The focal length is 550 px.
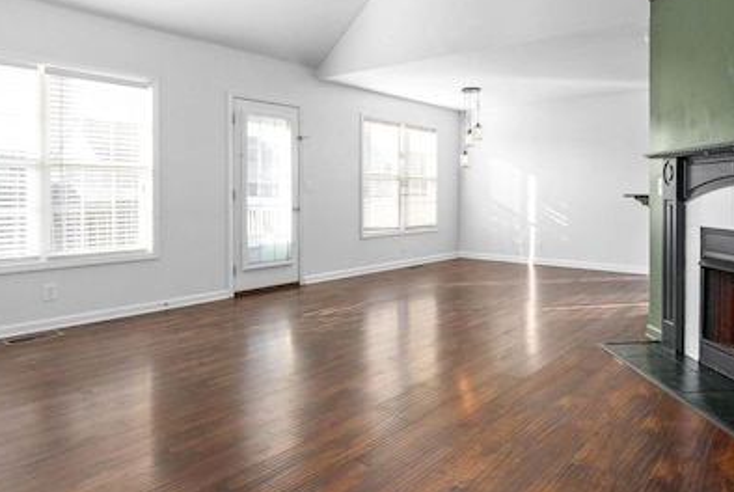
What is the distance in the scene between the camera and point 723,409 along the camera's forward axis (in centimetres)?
269

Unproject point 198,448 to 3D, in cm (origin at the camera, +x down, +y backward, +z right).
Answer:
(90, -276, -73)

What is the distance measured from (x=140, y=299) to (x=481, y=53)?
410cm

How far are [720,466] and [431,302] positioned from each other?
12.1 ft

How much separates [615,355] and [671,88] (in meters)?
1.93

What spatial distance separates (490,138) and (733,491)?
23.7 feet

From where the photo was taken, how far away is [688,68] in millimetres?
3330

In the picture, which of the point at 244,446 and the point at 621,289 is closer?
the point at 244,446

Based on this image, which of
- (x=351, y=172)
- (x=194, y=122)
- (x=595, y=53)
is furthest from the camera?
(x=351, y=172)

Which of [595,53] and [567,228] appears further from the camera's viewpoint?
[567,228]

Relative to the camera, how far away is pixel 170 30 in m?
5.71

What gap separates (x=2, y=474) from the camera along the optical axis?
2.67 meters

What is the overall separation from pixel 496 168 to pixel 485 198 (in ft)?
1.78

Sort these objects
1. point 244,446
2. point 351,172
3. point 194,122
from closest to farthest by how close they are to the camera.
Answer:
point 244,446 → point 194,122 → point 351,172

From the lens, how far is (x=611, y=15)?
13.2 ft

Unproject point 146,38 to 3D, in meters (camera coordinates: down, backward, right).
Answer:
(-2.05, -5.60, -2.11)

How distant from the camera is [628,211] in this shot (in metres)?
7.10

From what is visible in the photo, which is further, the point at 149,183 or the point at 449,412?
the point at 149,183

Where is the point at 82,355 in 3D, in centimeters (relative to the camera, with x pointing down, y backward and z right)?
(76, -444, -199)

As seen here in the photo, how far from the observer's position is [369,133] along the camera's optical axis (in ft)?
26.1

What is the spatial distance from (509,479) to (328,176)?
557 centimetres

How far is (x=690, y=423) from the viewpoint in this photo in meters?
2.62

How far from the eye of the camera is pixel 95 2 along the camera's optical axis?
200 inches
